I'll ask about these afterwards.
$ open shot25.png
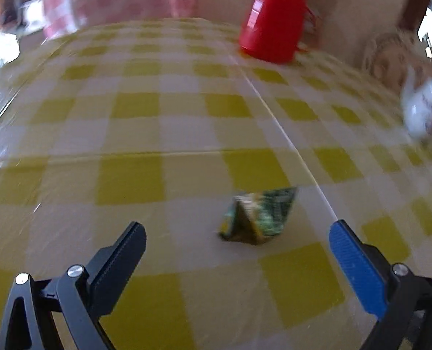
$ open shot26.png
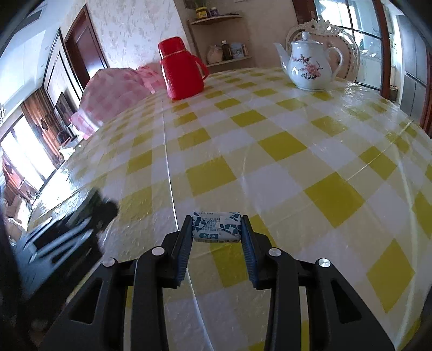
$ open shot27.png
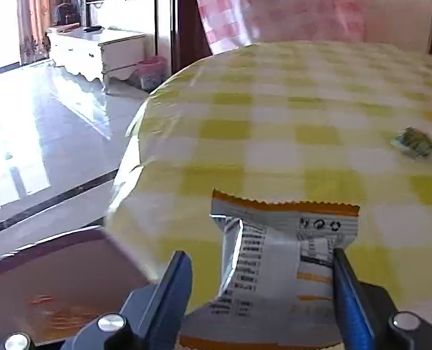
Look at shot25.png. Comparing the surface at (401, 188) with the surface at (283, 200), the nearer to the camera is the surface at (283, 200).
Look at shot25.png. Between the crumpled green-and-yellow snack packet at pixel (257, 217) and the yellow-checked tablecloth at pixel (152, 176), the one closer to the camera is the crumpled green-and-yellow snack packet.
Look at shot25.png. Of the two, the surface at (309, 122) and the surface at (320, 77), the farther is the surface at (320, 77).
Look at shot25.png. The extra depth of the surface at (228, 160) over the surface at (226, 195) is 1.1 inches.
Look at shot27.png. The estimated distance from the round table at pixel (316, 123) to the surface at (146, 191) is 9.8 inches.
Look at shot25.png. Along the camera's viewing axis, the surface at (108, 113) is 9.0 inches out.
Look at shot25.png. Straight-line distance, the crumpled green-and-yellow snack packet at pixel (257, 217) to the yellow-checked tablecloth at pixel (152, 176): 3.7 inches.
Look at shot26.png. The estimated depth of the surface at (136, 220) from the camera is 7.6 inches.
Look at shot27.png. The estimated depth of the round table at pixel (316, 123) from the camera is 17.0 inches.
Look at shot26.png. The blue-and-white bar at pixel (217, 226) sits 4.4 inches from the camera.
